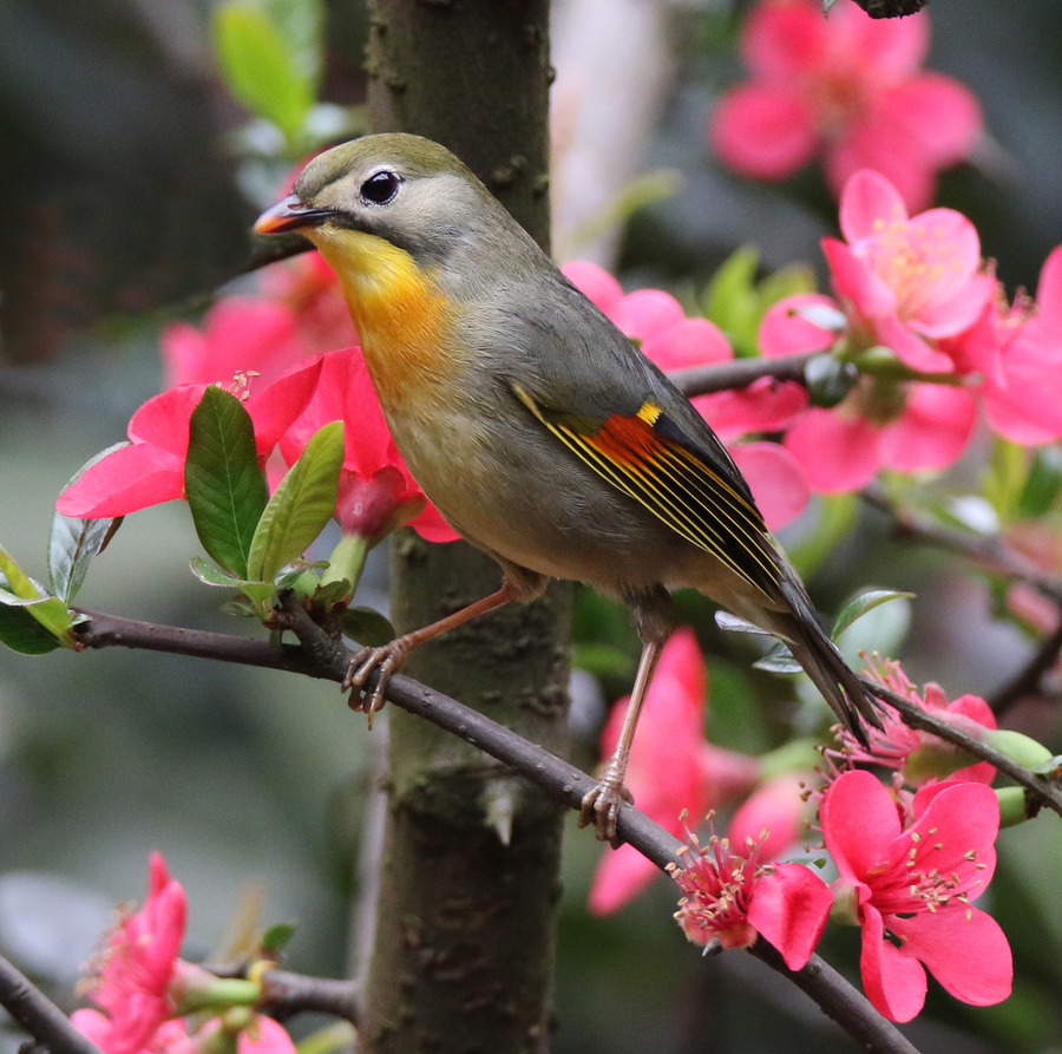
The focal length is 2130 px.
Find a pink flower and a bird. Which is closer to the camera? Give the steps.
Pink flower: pixel (670, 757), depth ≈ 36.9 cm
Bird: pixel (538, 423), depth ≈ 32.6 cm
Compare the depths: 32.6 < 36.9
Answer: bird
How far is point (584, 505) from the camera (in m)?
0.326
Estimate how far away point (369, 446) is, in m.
0.308
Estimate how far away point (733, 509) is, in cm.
33.1
